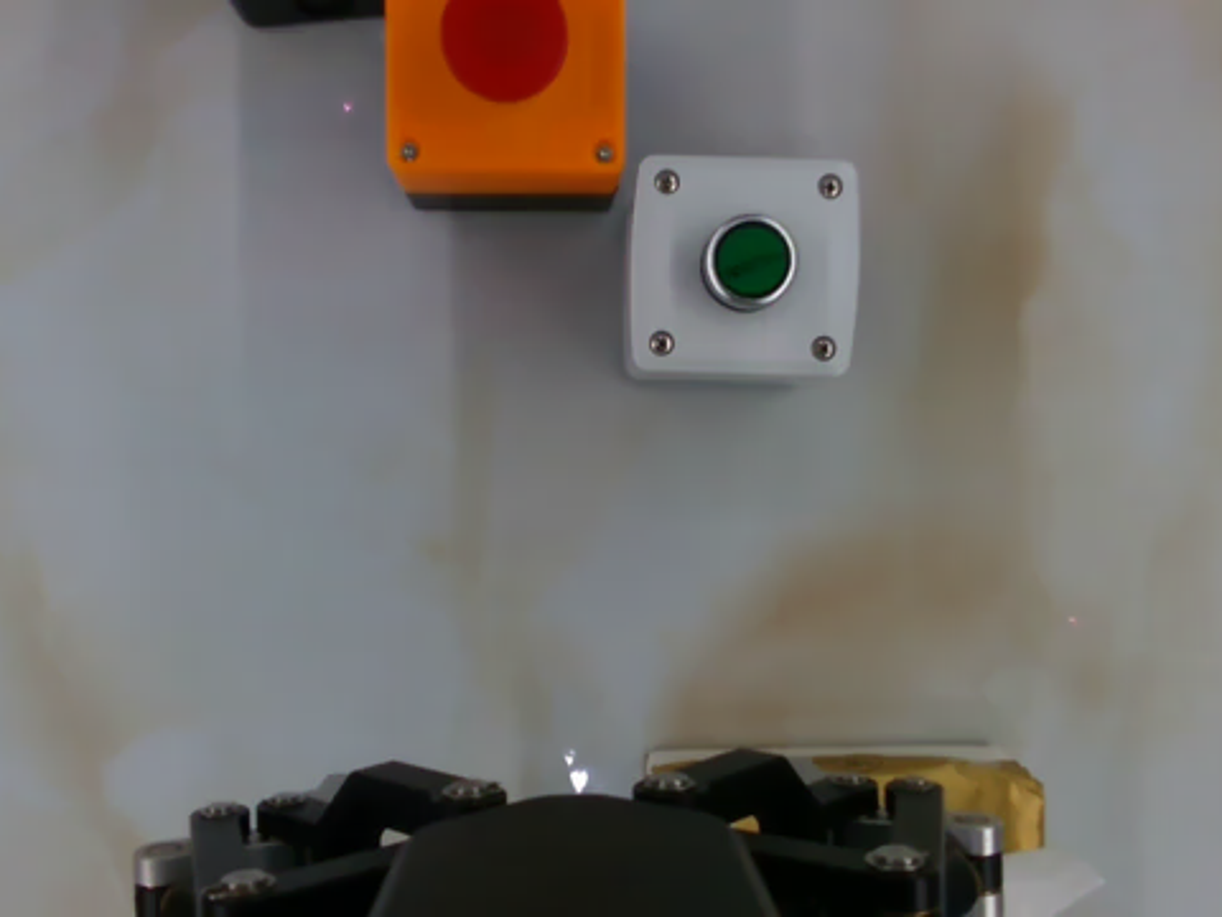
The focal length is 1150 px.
How far does the red button located at (492, 67) sit from the green button located at (752, 250)? The distance is about 9.9 centimetres.
Grasp planning: width of the green button located at (752, 250)? That'd be about 2.7 centimetres.
